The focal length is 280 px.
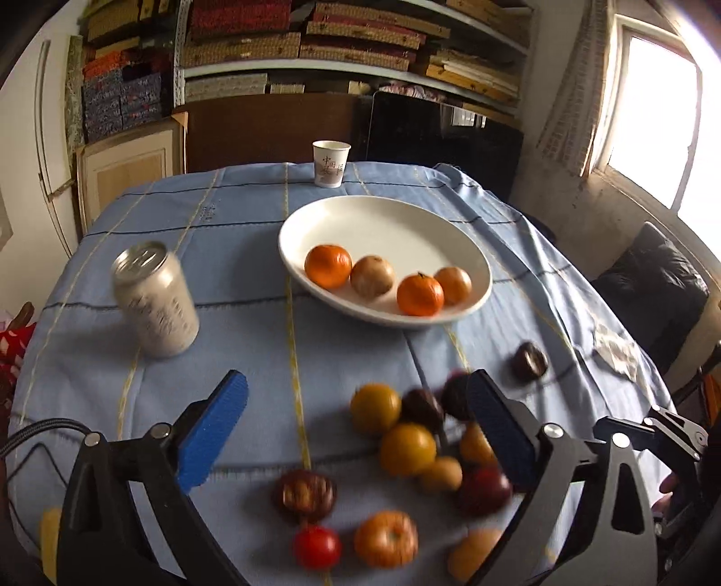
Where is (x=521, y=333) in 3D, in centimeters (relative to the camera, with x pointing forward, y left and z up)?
(28.7, -19.7, -4.4)

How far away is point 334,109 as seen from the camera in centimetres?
107.2

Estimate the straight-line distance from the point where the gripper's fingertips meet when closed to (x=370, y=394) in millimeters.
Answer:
61

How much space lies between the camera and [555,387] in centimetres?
23.2

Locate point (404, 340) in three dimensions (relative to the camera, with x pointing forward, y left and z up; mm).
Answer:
(258, -45, -41)

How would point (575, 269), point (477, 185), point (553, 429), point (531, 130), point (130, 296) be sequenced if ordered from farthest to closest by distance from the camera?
point (531, 130)
point (477, 185)
point (575, 269)
point (130, 296)
point (553, 429)

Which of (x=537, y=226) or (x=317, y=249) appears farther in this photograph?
(x=537, y=226)

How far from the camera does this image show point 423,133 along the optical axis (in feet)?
3.798

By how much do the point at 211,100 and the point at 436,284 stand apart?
1293mm

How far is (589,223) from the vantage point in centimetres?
105.6

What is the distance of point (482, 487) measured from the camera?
0.134 meters

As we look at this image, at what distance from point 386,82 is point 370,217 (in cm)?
120.0

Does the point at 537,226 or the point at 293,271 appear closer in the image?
the point at 293,271

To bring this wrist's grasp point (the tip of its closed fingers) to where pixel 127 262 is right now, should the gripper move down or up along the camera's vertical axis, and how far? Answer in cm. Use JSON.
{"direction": "up", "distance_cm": 6.2}

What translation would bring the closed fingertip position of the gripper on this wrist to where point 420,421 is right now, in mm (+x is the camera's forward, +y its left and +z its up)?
(42, -44, -50)

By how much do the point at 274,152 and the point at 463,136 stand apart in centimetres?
96.0

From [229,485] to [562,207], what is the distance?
1.772m

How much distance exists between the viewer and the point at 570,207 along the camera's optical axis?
3.781 ft

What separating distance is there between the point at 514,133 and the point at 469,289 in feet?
5.103

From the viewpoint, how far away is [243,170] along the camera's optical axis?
52.5cm

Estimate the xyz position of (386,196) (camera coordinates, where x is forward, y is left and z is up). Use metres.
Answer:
(0.510, -0.059, 0.195)

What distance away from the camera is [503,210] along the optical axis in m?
0.544

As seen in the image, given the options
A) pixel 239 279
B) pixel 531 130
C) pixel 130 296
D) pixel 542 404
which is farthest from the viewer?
pixel 531 130

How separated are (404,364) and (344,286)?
0.329ft

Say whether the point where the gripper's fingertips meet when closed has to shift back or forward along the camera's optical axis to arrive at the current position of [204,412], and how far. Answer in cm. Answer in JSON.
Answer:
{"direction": "back", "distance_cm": 5.6}

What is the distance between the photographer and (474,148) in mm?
1256

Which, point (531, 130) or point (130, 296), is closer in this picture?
point (130, 296)
